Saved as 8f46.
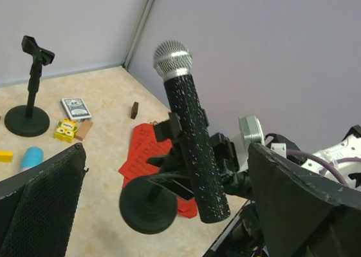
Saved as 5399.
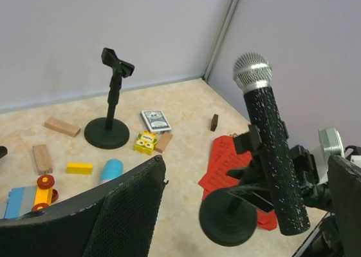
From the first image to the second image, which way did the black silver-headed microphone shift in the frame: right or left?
right
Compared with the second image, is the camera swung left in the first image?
no
